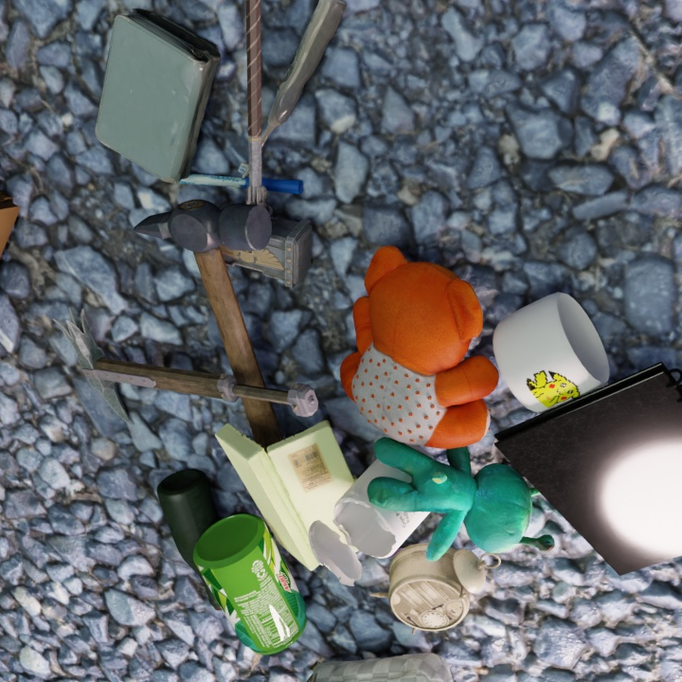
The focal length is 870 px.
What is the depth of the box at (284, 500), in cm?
89.0
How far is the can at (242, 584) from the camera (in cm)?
95.7
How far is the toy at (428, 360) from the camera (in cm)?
79.1
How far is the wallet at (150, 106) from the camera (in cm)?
78.3
